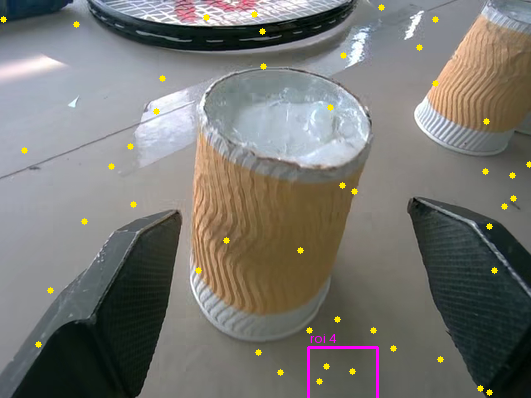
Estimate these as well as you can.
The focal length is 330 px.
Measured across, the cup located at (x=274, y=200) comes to 5.2cm.
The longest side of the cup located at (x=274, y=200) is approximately 10.0cm.
